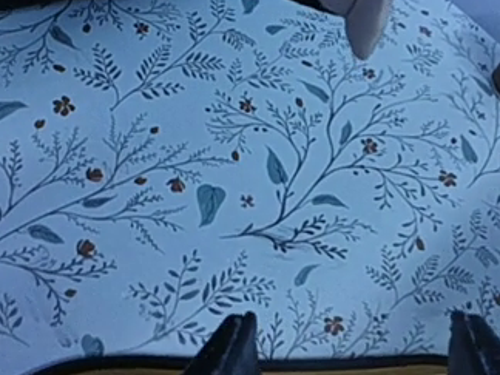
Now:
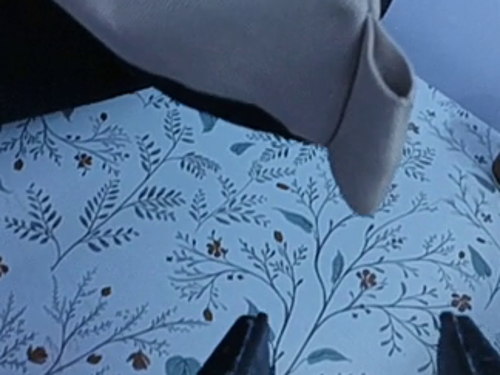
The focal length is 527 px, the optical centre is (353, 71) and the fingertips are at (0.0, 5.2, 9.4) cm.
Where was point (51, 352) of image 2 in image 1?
[106, 173]
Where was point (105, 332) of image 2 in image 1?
[151, 161]
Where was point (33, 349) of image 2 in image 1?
[91, 170]
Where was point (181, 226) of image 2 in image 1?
[219, 85]
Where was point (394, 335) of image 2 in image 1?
[386, 194]
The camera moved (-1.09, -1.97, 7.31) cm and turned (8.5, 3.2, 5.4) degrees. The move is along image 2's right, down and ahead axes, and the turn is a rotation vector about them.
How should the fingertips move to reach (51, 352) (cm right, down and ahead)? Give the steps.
Match in image 1: (106, 173)
Lens distortion: too large to triangulate
Estimated depth ≈ 21.8 cm
Right of the camera ≈ -15.8 cm
Down from the camera ≈ 14.7 cm
Offset = (right, down, depth) − fingertips = (-15.8, 14.7, 21.8) − (0.0, 5.2, 9.4) = (-15.8, 9.5, 12.4) cm
Between the fingers? no
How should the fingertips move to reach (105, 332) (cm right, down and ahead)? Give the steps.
Match in image 1: (151, 161)
Lens distortion: too large to triangulate
Estimated depth ≈ 24.2 cm
Right of the camera ≈ -13.5 cm
Down from the camera ≈ 14.2 cm
Offset = (right, down, depth) − fingertips = (-13.5, 14.2, 24.2) − (0.0, 5.2, 9.4) = (-13.5, 9.0, 14.8) cm
Between the fingers? no
